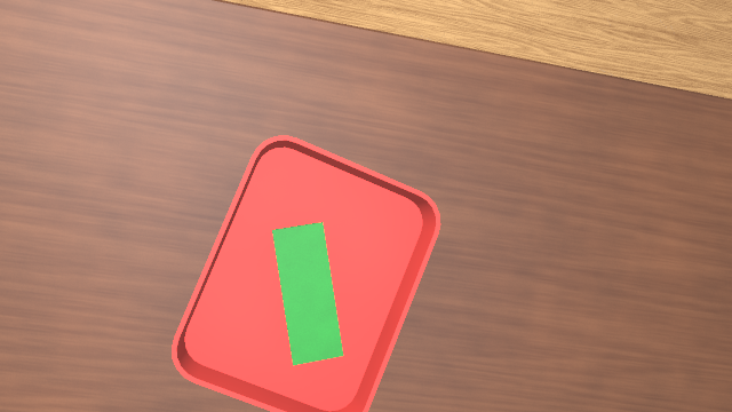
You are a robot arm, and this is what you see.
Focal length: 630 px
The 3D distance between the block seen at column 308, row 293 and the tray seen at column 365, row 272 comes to 5.1 cm.
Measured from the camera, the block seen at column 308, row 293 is 36.8 cm away.
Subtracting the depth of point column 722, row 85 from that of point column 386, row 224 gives -76.8 cm.
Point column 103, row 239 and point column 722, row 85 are 116.7 cm apart.
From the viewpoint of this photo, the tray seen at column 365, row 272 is 40.6 cm away.
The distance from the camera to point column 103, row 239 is 38.5 cm.
